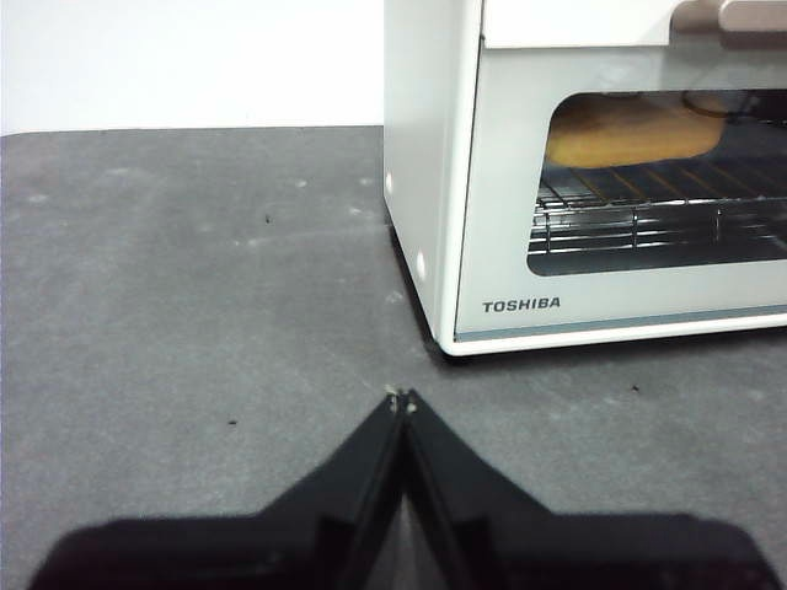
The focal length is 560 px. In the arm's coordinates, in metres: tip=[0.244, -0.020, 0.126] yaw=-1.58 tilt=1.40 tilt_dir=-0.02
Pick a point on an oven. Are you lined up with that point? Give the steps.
Oven: at (432, 184)
Spot straight below the gripper: below the image
Offset right in the image ≈ 0.014 m
Offset up in the image ≈ 0.169 m
Image right, in the arm's axes = (cos(yaw), sin(yaw)) = (cos(-1.58), sin(-1.58)) = (-0.009, -1.000)
Image up, in the arm's axes = (-sin(yaw), cos(yaw)) = (1.000, -0.009)
Move = offset right × image right + offset up × image up = 0.014 × (-0.009, -1.000) + 0.169 × (1.000, -0.009) = (0.169, -0.016) m
Target = tip + move = (0.244, -0.020) + (0.169, -0.016) = (0.413, -0.036) m
Length of the move = √(0.169² + (-0.016)²) = 0.170 m
Lined up (within 0.02 m)? 0.170 ≥ 0.02, so no
